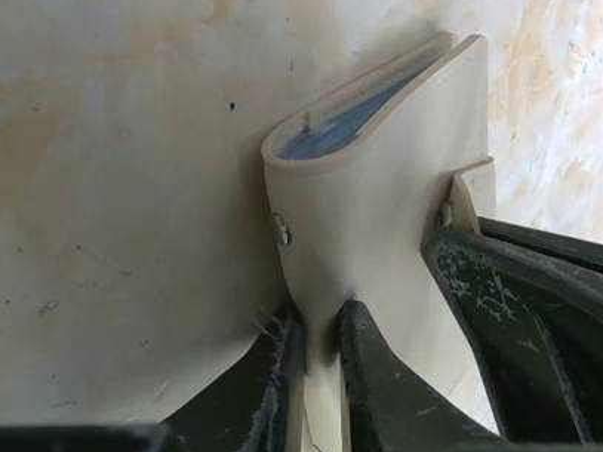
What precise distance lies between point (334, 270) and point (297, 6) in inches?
2.10

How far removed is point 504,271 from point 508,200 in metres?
0.096

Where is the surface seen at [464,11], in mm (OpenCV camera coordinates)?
(43, -57, 168)

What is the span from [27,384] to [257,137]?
0.200ft

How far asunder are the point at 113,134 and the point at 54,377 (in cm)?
4.3

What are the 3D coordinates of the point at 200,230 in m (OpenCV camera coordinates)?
(-0.019, 0.001, 0.124)

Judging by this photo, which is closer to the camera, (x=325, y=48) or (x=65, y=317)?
(x=65, y=317)

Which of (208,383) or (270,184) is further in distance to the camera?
(270,184)

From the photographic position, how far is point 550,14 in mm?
207

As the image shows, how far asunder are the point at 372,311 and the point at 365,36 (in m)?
0.064

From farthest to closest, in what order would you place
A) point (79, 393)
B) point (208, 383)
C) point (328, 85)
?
point (328, 85), point (79, 393), point (208, 383)

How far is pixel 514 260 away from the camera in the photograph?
136 mm

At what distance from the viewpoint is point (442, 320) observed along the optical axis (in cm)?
19.3

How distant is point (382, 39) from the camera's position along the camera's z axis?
0.147m

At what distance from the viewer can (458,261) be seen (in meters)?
0.150

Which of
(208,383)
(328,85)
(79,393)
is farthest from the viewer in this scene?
(328,85)

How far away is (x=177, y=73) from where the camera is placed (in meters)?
0.110

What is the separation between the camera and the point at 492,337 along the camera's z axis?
0.147 m

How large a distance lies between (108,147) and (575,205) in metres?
0.233

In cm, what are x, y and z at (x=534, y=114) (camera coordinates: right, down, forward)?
(8.1, -3.9, 22.0)

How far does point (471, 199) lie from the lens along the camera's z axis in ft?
0.571

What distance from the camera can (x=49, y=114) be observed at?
0.314 feet

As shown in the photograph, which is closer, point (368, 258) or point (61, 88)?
point (61, 88)
